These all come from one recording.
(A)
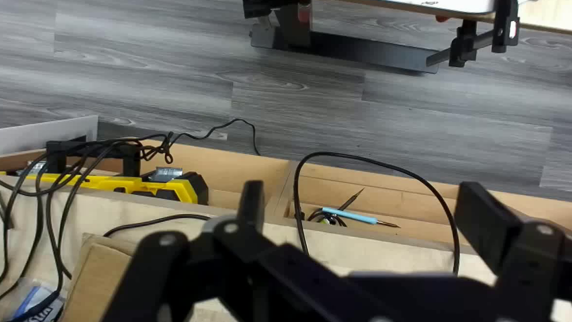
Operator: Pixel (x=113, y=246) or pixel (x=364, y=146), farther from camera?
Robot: It's pixel (x=364, y=146).
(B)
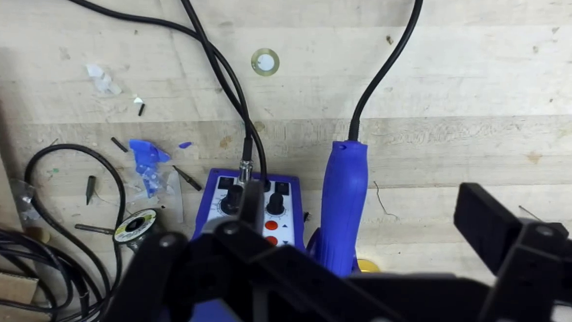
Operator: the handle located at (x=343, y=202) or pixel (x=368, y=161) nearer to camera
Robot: Pretty sure it's the handle located at (x=343, y=202).
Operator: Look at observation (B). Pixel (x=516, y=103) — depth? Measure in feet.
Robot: Approximately 1.2 ft.
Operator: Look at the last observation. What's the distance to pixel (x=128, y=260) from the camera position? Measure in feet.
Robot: That's 1.6 ft.
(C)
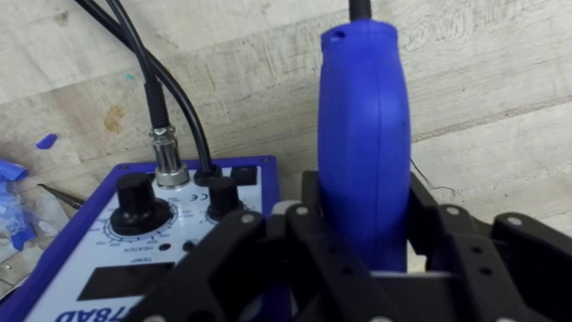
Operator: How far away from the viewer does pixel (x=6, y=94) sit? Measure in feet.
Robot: Its depth is about 0.7 ft.
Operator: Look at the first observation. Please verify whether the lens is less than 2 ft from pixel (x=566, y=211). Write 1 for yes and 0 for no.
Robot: 0
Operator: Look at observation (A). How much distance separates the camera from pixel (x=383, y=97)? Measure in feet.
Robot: Its depth is about 4.8 ft.
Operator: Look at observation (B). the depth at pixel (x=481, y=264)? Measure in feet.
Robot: Maybe 1.6 ft.
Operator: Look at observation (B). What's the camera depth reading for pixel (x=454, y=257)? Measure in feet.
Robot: It's 1.6 ft away.
